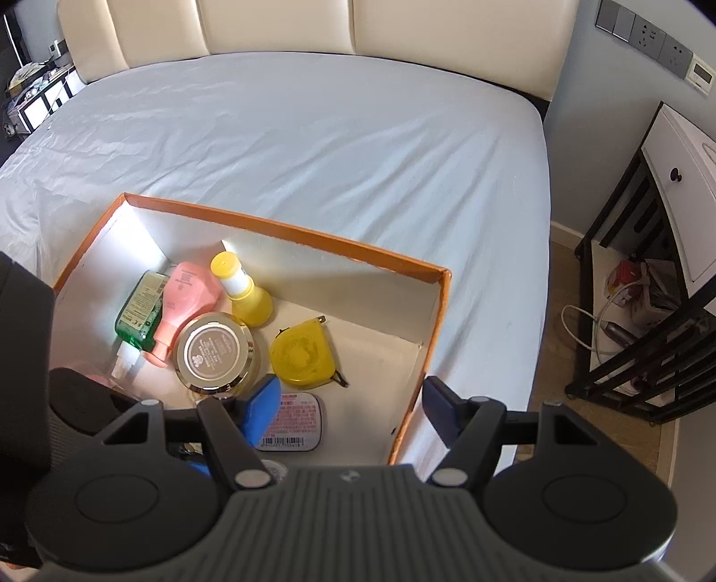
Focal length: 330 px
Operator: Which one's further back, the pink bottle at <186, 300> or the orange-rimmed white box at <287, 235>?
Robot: The pink bottle
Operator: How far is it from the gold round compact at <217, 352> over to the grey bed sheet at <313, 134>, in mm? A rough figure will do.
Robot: 388 mm
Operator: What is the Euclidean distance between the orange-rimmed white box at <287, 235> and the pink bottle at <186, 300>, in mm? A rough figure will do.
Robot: 132 mm
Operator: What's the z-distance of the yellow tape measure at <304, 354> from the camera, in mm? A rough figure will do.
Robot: 267 mm
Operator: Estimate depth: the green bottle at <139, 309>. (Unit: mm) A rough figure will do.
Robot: 288 mm
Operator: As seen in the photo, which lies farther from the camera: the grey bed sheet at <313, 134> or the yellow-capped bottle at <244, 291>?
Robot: The grey bed sheet
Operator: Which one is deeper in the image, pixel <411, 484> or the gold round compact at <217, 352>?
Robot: The gold round compact at <217, 352>
